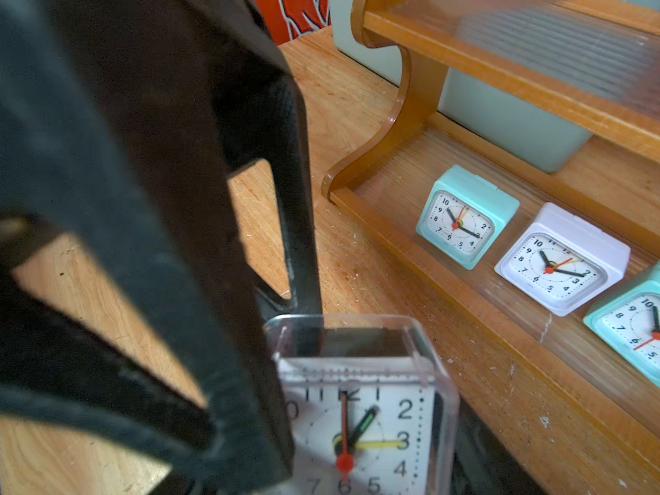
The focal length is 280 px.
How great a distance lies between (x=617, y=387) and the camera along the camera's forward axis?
20.2 centimetres

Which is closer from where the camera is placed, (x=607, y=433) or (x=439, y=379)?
(x=439, y=379)

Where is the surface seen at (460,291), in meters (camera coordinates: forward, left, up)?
(0.227, -0.110, -0.034)

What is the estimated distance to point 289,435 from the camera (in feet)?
0.212

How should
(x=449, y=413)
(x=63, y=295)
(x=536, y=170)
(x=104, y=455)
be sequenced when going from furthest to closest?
(x=536, y=170) → (x=63, y=295) → (x=104, y=455) → (x=449, y=413)

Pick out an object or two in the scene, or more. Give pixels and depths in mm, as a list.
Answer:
- white dial (359,420): 68 mm
- teal clock (465,219): 214 mm

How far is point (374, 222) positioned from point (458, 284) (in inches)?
3.60

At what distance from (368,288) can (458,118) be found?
9.62 inches

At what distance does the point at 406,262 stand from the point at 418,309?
0.132 ft

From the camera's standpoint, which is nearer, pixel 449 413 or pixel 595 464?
pixel 449 413

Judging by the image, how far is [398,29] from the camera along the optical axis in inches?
6.89

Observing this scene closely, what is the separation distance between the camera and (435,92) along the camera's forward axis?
31.9 centimetres

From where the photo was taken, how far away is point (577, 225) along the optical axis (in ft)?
0.624

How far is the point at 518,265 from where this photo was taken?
22.0cm

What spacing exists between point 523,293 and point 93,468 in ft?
1.161

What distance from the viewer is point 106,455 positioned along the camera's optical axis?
0.204 m

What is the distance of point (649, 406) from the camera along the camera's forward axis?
0.196 m

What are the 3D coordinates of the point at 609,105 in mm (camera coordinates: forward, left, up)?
(127, -138, 65)
